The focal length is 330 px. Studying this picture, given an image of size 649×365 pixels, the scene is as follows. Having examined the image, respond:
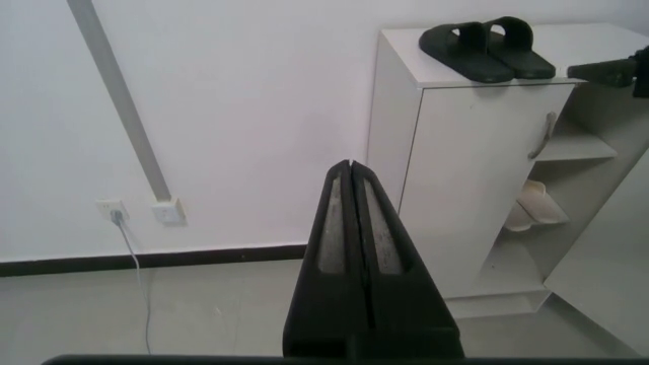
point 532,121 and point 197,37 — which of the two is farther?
point 197,37

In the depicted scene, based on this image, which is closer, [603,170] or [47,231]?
[603,170]

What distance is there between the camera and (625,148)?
0.73 m

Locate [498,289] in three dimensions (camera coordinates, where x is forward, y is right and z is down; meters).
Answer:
(0.993, 0.543, 0.319)

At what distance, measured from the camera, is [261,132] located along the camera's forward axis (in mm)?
874

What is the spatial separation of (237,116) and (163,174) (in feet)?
0.96

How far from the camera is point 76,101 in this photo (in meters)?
0.78

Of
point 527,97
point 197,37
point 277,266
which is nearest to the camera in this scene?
point 527,97

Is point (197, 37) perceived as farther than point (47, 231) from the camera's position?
No

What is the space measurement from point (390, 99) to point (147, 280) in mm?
1007

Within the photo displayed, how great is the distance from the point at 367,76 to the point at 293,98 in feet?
0.62

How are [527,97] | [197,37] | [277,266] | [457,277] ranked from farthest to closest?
[277,266] > [457,277] > [197,37] > [527,97]

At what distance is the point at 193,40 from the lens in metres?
0.72

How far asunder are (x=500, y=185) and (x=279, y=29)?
57.7 cm

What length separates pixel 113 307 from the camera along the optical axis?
1.07 metres

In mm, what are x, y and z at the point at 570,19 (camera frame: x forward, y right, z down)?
(777, 601, -397)

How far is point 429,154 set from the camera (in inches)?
23.31

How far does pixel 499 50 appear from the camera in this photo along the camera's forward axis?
0.56 meters

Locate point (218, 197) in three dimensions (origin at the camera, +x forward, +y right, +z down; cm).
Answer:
(100.1, -31.0, 3.6)

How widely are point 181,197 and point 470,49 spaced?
0.84 m

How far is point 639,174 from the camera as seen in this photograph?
68.5cm

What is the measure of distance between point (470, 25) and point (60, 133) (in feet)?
3.16

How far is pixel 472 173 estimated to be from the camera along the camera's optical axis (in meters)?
0.64
